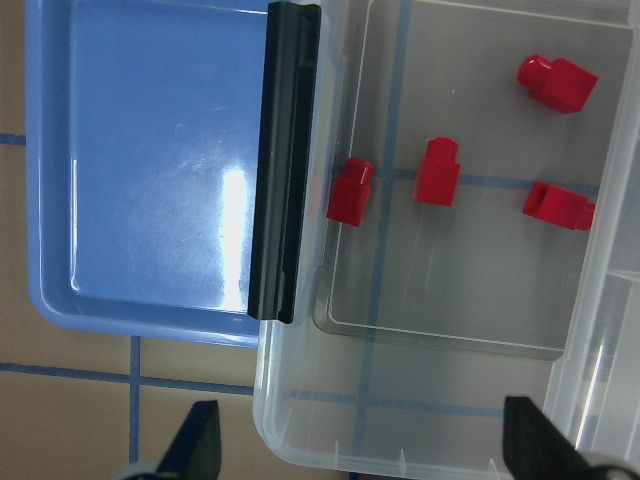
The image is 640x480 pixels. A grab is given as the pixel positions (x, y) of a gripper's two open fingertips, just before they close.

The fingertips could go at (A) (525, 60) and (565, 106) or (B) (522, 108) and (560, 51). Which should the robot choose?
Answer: B

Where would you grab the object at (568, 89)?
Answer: [[529, 112], [562, 54]]

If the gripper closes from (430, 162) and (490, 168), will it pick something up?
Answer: No

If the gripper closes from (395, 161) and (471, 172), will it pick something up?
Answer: Yes

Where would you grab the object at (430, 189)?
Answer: [[403, 164], [462, 174]]

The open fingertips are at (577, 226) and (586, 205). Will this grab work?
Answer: No

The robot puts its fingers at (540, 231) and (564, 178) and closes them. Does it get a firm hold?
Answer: Yes

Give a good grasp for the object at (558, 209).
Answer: [[545, 233], [568, 179]]

